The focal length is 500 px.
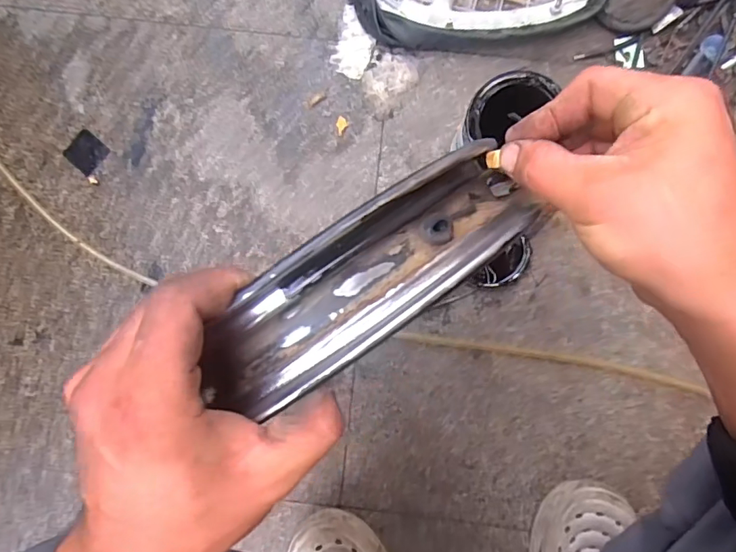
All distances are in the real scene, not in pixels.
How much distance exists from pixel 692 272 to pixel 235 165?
563mm

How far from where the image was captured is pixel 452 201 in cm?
24.9

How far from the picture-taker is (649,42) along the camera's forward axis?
62.7 cm

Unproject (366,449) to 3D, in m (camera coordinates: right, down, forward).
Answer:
(-0.002, 0.225, 0.648)

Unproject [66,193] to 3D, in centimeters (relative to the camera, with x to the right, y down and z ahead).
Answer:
(-40.0, -10.9, 66.4)

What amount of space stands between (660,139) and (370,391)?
503mm

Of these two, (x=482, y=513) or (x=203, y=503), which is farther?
(x=482, y=513)

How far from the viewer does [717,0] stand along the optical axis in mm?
611

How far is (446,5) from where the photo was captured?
24.92 inches

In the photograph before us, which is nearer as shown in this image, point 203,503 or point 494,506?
point 203,503

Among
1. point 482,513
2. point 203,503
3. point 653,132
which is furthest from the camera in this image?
point 482,513

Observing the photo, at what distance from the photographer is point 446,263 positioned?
0.742ft

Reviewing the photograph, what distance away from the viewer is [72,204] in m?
0.66

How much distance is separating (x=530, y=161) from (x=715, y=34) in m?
0.56

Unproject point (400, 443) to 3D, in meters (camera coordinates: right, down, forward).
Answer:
(0.042, 0.215, 0.643)

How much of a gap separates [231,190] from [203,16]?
23.1cm

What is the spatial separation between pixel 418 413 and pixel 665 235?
48.0cm

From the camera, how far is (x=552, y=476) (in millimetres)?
638

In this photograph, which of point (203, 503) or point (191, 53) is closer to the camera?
point (203, 503)

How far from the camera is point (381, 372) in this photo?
2.137 ft

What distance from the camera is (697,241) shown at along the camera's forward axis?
0.665ft

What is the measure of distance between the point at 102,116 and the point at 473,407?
0.62 m

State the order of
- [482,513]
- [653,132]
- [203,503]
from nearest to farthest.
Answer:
[203,503] < [653,132] < [482,513]
